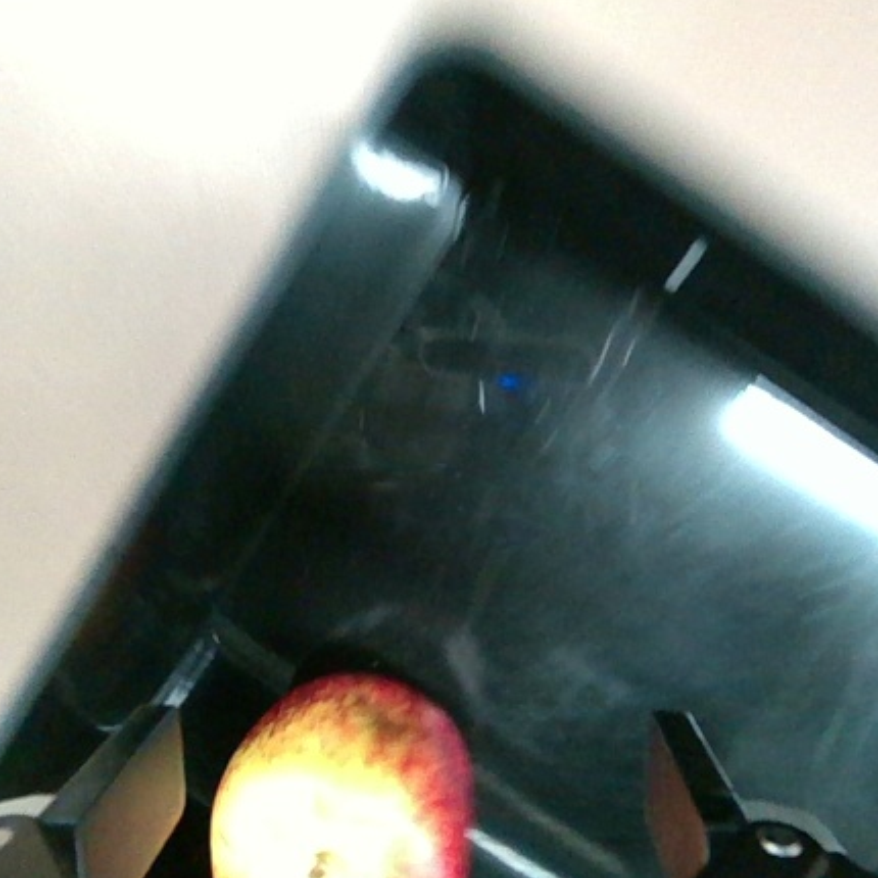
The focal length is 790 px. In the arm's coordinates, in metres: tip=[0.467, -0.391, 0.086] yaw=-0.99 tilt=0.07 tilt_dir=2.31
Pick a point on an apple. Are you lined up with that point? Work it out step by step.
Apple: at (342, 805)
Where the gripper would land: (415, 751)
Gap right in the picture ~ -0.014 m
Gap up in the picture ~ -0.006 m
Picture right, in the arm's axes = (cos(yaw), sin(yaw)) = (cos(-0.99), sin(-0.99)) = (0.549, -0.836)
Picture up, in the arm's axes = (-sin(yaw), cos(yaw)) = (0.836, 0.549)
Move = gap right * picture right + gap up * picture up = -0.014 * (0.549, -0.836) + (-0.006) * (0.836, 0.549) = (-0.013, 0.008) m
Target = tip + move = (0.467, -0.391) + (-0.013, 0.008) = (0.454, -0.383) m
Length of the move = sqrt((-0.013)**2 + 0.008**2) = 0.015 m
Lined up (within 0.02 m)? 0.015 < 0.02, so yes
